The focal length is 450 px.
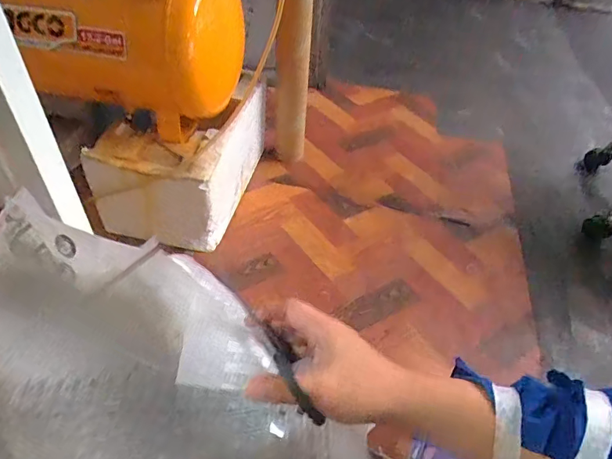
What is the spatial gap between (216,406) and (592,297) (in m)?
1.009

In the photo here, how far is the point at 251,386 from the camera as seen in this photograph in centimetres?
34.2

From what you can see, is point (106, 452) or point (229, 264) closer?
point (106, 452)

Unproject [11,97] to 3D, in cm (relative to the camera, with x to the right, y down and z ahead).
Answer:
(-29.0, -13.0, 44.0)

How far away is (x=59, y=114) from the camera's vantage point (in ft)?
3.384

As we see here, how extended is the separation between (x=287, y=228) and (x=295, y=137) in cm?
31.7

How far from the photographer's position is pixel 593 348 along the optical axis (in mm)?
916

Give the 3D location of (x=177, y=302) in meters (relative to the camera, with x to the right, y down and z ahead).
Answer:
(-0.116, 0.066, 0.404)

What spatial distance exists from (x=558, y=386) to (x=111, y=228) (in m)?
0.973

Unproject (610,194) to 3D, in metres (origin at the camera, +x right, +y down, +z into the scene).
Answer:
(0.863, -0.098, 1.269)

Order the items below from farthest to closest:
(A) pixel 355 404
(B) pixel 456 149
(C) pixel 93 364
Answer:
(B) pixel 456 149, (C) pixel 93 364, (A) pixel 355 404

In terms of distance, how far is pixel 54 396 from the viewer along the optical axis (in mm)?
429

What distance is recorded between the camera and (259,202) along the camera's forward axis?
119.4 centimetres

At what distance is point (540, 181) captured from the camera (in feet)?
4.176

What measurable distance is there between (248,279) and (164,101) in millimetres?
422

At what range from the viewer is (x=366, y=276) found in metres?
1.015

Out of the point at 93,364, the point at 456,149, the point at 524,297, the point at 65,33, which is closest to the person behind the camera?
the point at 93,364

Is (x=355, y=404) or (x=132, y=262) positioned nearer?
(x=355, y=404)

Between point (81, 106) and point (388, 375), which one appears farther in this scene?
point (81, 106)

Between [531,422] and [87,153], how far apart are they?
895 millimetres

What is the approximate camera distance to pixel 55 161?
52.9 centimetres

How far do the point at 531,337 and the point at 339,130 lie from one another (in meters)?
0.848

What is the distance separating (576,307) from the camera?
102.3 centimetres
